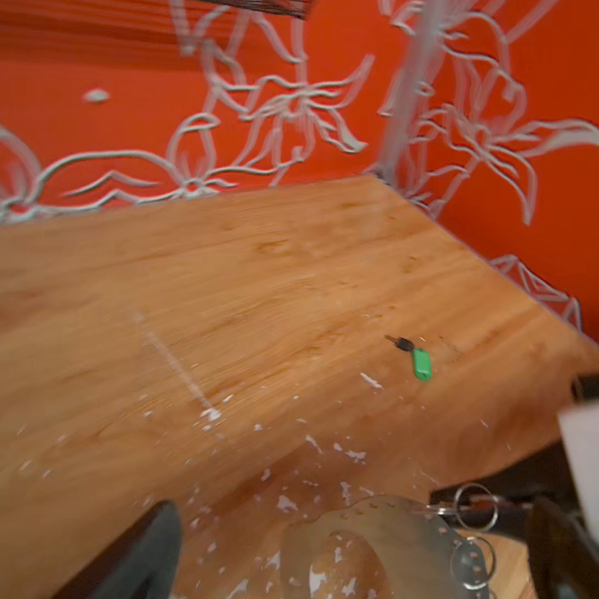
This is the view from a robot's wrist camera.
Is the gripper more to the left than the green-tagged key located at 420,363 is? yep
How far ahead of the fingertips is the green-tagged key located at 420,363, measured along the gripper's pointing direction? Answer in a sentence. To be level with the green-tagged key located at 420,363, the gripper must still advance 12.8 in.
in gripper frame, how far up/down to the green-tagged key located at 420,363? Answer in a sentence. The up/down move of the end effector in its own frame that lines it up with the green-tagged key located at 420,363 is 7.0 in down.
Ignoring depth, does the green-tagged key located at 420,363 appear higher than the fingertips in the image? Yep.
